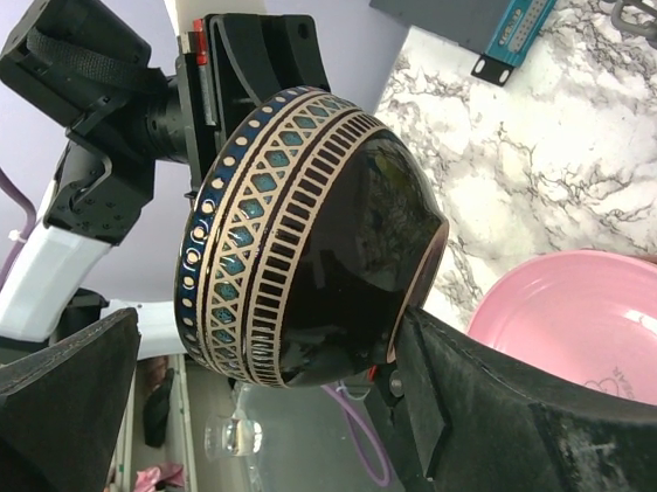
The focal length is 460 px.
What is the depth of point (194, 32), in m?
0.212
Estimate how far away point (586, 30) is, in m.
0.377
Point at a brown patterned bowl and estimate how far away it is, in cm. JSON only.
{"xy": [315, 235], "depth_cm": 12.3}
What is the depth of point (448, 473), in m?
0.102
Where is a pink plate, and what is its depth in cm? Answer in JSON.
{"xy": [572, 313], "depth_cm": 30.3}
